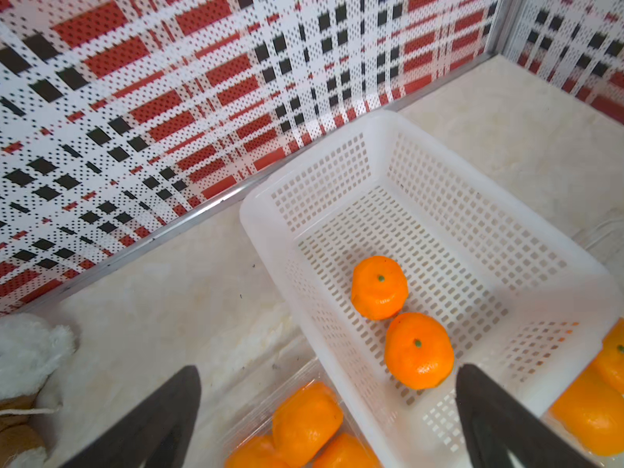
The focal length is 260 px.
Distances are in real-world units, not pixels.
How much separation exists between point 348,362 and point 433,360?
8.9 centimetres

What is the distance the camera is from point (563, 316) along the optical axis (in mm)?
255

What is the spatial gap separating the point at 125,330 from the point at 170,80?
35.3 centimetres

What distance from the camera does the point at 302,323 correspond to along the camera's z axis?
271 mm

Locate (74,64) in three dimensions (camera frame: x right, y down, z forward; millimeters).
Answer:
(-270, -182, 314)

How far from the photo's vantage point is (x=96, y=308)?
1.485ft

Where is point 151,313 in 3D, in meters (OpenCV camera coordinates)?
(-0.250, 0.116, 0.429)

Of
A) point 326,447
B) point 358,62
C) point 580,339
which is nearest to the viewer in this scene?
point 580,339

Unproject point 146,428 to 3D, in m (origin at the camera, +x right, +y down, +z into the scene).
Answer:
(-0.043, 0.047, 0.072)

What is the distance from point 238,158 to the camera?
51.7 cm

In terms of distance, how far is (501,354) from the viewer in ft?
0.956

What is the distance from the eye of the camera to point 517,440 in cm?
6.4

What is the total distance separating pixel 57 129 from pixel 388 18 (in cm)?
51.5

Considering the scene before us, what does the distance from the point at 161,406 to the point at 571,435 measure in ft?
1.294

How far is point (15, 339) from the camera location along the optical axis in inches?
14.84

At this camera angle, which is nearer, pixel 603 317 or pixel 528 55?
pixel 603 317

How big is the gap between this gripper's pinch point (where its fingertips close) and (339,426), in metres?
0.224

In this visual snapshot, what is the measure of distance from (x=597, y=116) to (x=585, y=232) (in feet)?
0.745

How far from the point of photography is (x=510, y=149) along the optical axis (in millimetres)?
428

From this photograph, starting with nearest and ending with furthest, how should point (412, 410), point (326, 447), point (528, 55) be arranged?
point (326, 447), point (412, 410), point (528, 55)

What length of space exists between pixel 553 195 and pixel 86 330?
0.750m

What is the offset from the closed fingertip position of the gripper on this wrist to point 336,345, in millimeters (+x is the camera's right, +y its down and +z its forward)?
(21, 62, 187)

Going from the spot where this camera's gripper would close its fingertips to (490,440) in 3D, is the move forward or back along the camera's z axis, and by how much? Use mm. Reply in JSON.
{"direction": "back", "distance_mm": 17}

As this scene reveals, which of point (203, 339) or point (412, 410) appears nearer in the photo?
point (412, 410)

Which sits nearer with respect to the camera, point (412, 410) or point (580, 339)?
point (580, 339)

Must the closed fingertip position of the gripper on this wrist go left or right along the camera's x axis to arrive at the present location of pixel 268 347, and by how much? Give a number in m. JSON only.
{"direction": "left", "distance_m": 0.064}

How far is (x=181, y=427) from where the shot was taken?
0.088 m
